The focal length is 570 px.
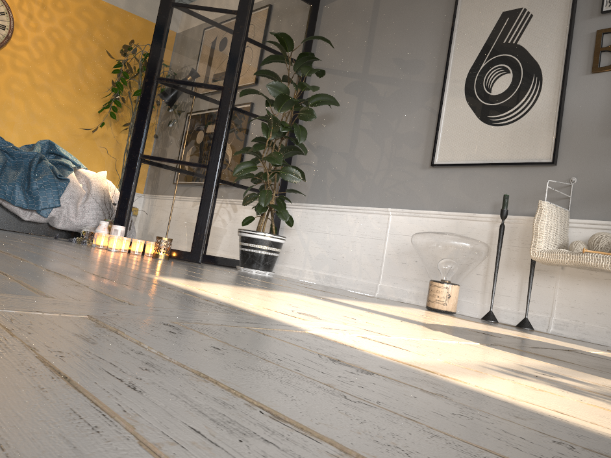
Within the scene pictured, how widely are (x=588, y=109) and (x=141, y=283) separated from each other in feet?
8.24

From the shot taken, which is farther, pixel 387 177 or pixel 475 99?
pixel 387 177

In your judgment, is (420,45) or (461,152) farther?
(420,45)

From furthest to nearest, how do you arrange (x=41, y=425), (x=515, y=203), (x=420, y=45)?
(x=420, y=45), (x=515, y=203), (x=41, y=425)

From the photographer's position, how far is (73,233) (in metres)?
4.19

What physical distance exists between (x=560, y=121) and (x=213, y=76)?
222 centimetres

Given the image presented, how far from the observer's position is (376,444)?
52 centimetres

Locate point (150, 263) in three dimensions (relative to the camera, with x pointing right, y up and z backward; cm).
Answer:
(-79, -17, -294)

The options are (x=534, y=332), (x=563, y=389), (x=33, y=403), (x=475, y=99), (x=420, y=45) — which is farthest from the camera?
(x=420, y=45)

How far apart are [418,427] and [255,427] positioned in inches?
7.5

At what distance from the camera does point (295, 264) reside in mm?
4569

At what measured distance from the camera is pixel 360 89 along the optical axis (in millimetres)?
4343

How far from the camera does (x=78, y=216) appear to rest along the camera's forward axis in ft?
13.3

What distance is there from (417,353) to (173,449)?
34.1 inches

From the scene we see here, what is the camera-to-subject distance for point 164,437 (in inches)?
17.1

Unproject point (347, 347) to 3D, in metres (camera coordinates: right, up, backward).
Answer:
(0.08, -0.22, -1.10)

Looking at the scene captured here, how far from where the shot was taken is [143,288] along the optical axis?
1546 millimetres

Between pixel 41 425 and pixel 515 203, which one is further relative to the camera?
pixel 515 203

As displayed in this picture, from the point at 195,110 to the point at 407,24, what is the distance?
1648 millimetres

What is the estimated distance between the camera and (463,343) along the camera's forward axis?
1.60m

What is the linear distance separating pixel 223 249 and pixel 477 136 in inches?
81.7

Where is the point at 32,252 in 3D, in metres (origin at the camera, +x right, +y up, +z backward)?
(-1.03, -0.09, -2.16)

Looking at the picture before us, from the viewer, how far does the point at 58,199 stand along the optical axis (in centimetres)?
392
